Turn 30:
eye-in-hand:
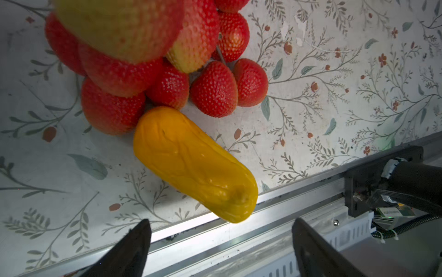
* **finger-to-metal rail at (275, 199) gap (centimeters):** 12.2
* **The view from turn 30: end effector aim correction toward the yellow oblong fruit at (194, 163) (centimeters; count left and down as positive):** (1.8, -2.6)
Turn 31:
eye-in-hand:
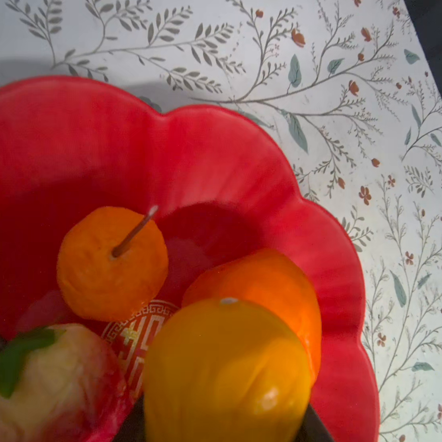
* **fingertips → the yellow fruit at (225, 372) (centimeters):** 3.9
